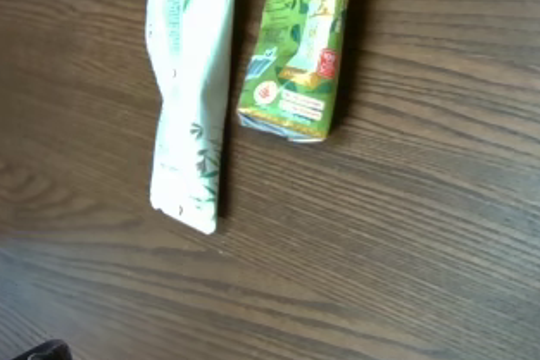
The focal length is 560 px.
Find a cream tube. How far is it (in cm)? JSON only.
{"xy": [188, 7], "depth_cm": 35.7}
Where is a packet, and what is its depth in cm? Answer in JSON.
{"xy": [288, 88], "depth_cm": 32.3}
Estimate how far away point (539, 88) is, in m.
0.300
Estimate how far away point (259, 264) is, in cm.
37.5
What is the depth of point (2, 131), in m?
0.524
